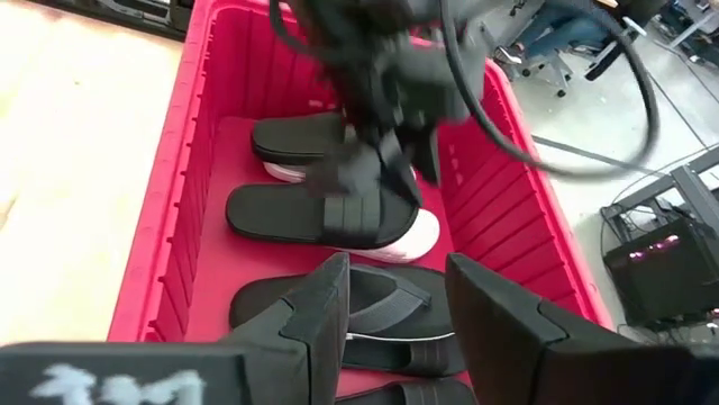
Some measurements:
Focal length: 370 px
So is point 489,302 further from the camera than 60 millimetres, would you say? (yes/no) Yes.
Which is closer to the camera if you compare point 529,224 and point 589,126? Point 529,224.
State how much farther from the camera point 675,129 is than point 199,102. 3279 millimetres.
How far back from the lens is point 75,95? 515 millimetres.
